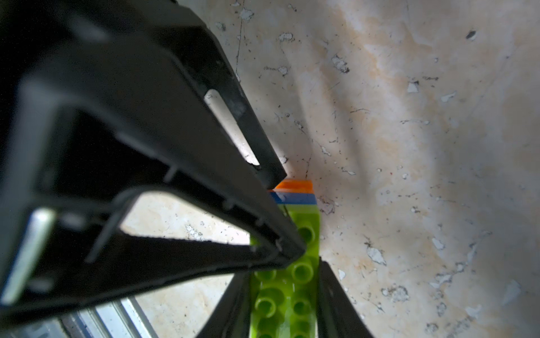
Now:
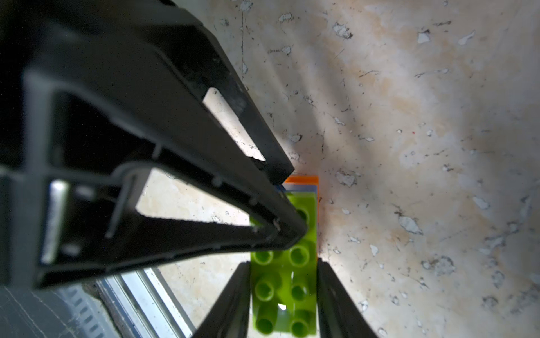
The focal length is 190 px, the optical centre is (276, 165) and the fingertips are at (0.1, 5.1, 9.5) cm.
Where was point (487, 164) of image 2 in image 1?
[448, 211]
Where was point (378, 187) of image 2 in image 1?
[353, 218]
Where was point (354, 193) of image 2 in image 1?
[330, 221]
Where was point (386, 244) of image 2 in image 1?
[353, 270]
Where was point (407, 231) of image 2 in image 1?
[373, 261]
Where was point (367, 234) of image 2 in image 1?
[337, 259]
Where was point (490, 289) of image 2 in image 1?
[434, 317]
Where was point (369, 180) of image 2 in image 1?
[346, 211]
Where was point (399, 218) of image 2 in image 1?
[368, 249]
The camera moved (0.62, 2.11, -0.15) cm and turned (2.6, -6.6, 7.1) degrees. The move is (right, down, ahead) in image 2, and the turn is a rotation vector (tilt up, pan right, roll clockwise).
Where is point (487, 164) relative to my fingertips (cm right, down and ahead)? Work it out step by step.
In image 1: (448, 211)
Lens distortion: small
Without the rotation = (448, 211) rotated by (-2.6, 6.6, -7.1) degrees = (501, 200)
Shift in y = 200 − 164 = 36 px
Pixels from centre = 200 − 165 = 35 px
Depth = (focal length × move down − pixels from centre × move ahead) ÷ shift = (190 × 2.11 − 35 × (-0.15)) ÷ 36 = (400.9 − (-5.25)) ÷ 36 = 406.15 ÷ 36 = 11.3 cm
Right of the camera = (x − centre x) × depth ÷ focal length = (487 − 276) × 11.3 ÷ 190 = 12.5 cm
Down from the camera = (y − centre y) × depth ÷ focal length = (164 − 165) × 11.3 ÷ 190 = -0.1 cm
From the fingertips = (right, down, depth) − fingertips = (12.5, -0.1, 11.3) − (0.1, 5.1, 9.5) = (12.4, -5.2, 1.8) cm
Between the fingers? no
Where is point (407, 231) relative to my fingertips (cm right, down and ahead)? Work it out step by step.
In image 1: (373, 261)
Lens distortion: small, but non-square pixels can throw off triangulation
Estimated depth ≈ 13.7 cm
Right of the camera ≈ 9.4 cm
Down from the camera ≈ 4.5 cm
From the fingertips = (right, down, depth) − fingertips = (9.4, 4.5, 13.7) − (0.1, 5.1, 9.5) = (9.3, -0.6, 4.2) cm
Between the fingers? no
